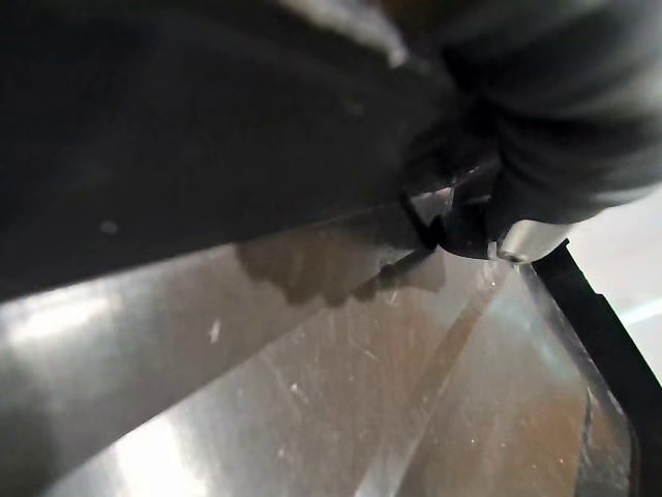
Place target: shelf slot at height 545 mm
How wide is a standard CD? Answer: A standard CD is 120 mm in diameter.
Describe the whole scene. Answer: This is a blurry, very close view of angled, shiny surfaces with scuffs and brownish reflections. A dark area fills the upper left, and a dark rounded part with a pale tip comes in from the upper right. A black edge and a bright white background show at the right.
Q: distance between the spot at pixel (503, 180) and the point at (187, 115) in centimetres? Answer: 5.9
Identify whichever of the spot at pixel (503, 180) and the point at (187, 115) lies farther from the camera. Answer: spot at pixel (503, 180)
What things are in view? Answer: There are shiny scuffed metallic-looking surfaces, a large dark area, a dark rounded part with a pale tip, and a black strip against a white background.
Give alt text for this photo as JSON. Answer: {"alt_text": "Blurry close-up of scuffed, shiny metallic surfaces with a dark rounded part at the upper right"}
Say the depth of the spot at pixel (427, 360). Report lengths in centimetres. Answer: 10.2
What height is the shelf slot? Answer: The shelf slot is at a height of 545 mm.
